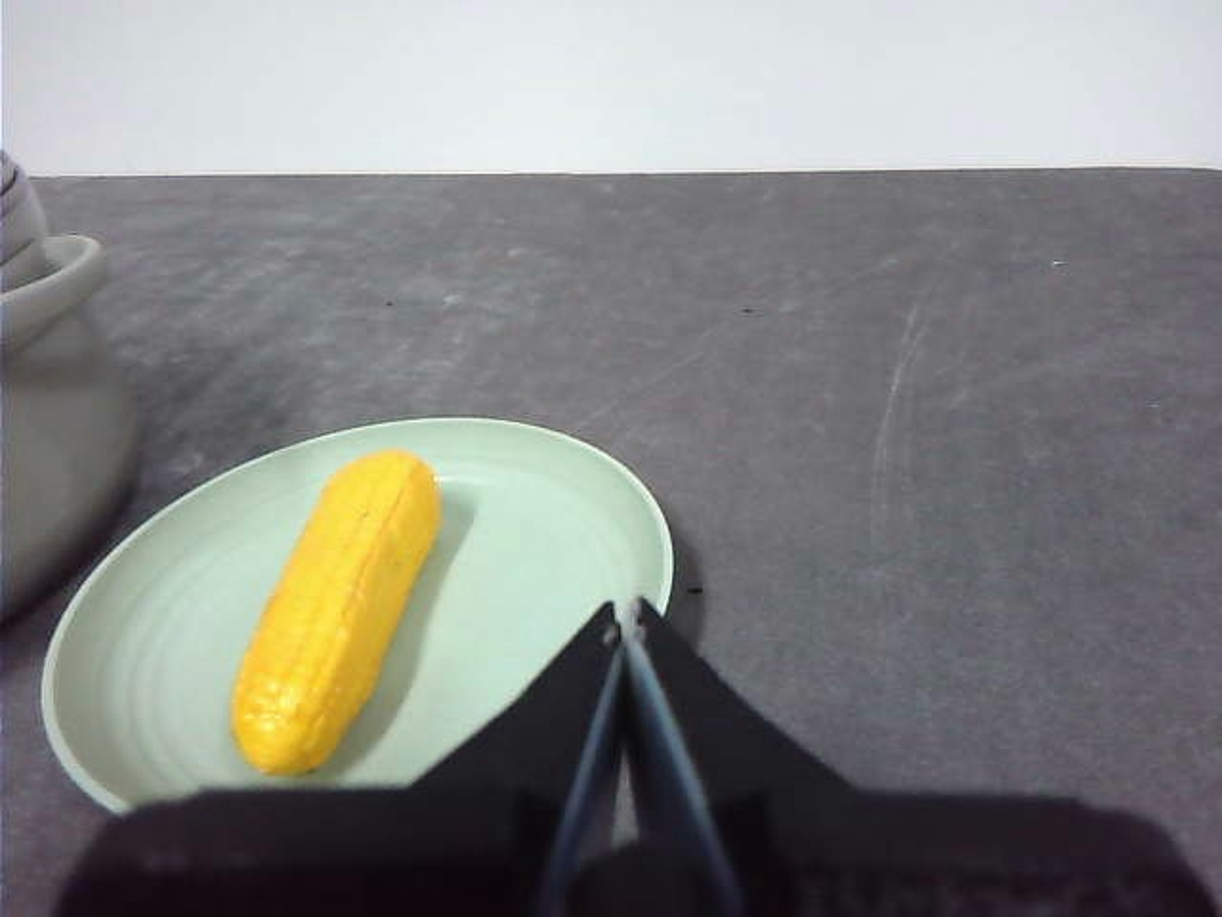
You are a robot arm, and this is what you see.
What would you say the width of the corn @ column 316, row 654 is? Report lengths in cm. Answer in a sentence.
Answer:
The corn @ column 316, row 654 is roughly 3.9 centimetres across.
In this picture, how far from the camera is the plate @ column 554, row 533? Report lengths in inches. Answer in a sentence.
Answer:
Seen from the camera, the plate @ column 554, row 533 lies at a depth of 13.3 inches.
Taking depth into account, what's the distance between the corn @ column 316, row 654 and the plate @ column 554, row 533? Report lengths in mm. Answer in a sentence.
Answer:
The 3D distance between the corn @ column 316, row 654 and the plate @ column 554, row 533 comes to 110 millimetres.
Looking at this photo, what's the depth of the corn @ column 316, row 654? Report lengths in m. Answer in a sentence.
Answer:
From where the picture was taken, the corn @ column 316, row 654 is about 0.250 metres away.
